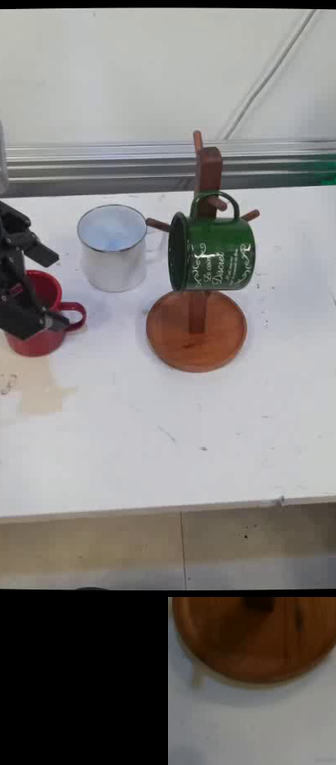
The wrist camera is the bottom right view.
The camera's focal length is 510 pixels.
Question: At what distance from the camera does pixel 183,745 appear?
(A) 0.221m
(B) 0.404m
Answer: B

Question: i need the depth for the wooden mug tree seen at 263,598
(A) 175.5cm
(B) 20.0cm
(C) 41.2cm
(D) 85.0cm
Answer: C

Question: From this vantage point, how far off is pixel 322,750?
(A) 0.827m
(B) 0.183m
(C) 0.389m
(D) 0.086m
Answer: C

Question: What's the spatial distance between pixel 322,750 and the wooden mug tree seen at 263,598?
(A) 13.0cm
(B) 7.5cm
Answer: A

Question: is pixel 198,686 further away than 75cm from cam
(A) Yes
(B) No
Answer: B

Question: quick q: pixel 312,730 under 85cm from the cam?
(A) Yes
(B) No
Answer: A

